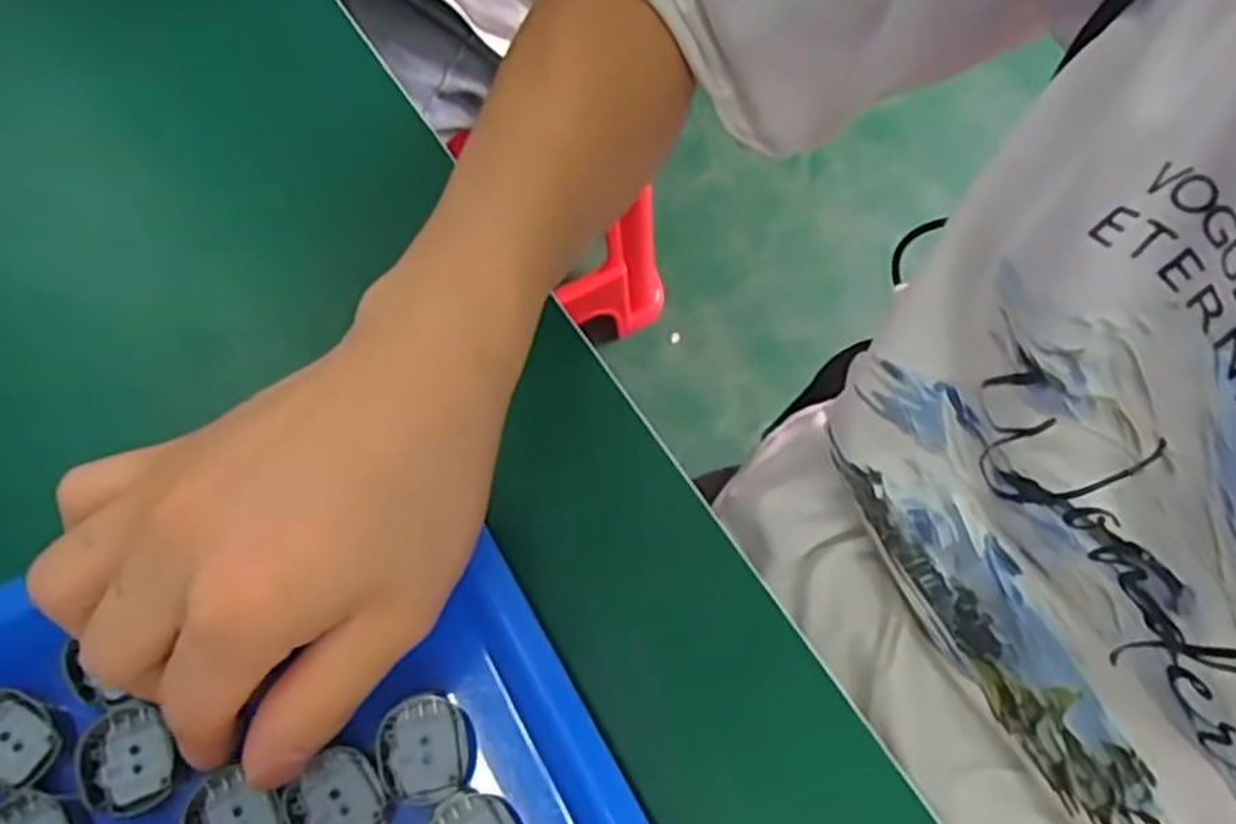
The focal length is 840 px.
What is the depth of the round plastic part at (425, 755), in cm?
24.4
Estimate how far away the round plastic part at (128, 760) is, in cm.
24.0
